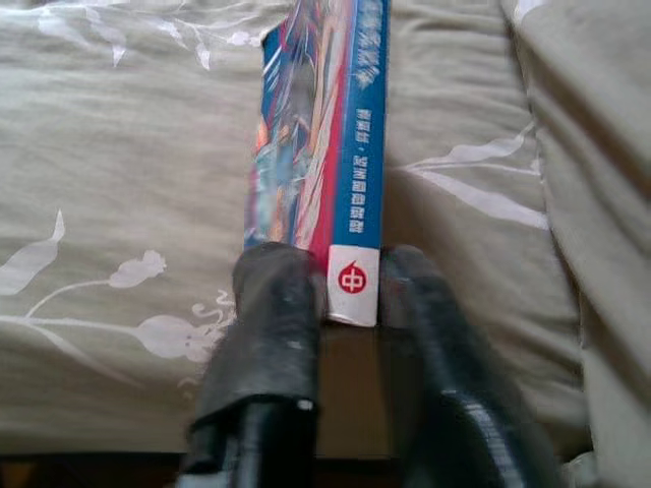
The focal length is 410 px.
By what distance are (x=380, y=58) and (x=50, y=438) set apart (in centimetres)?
26.1

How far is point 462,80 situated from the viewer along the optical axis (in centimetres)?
28.6

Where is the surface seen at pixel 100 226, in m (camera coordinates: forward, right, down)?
(0.233, -0.127, -0.007)

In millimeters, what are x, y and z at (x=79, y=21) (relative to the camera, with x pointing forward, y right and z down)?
(286, -170, -153)

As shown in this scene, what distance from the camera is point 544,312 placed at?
0.23 m

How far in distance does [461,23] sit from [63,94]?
0.939 feet

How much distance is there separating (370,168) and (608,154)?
17.8cm

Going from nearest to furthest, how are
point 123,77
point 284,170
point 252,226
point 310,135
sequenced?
point 310,135 < point 284,170 < point 252,226 < point 123,77

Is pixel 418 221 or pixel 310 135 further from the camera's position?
pixel 418 221

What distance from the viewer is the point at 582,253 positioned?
0.711ft

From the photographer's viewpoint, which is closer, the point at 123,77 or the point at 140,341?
the point at 140,341

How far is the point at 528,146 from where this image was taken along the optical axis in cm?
26.4

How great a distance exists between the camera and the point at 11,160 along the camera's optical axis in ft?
0.80

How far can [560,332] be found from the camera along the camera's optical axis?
0.22m

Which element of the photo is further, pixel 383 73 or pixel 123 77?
pixel 123 77

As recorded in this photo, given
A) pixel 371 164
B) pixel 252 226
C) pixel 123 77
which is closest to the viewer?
pixel 371 164

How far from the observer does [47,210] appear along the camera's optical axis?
234 mm

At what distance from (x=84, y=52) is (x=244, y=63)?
108 mm

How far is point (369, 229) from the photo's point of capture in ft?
0.30

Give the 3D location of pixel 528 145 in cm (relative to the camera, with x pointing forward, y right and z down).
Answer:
(26.4, 13.6, -6.1)

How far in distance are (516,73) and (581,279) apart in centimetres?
15.7

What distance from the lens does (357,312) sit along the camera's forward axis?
0.08 metres

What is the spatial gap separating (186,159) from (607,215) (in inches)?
9.41
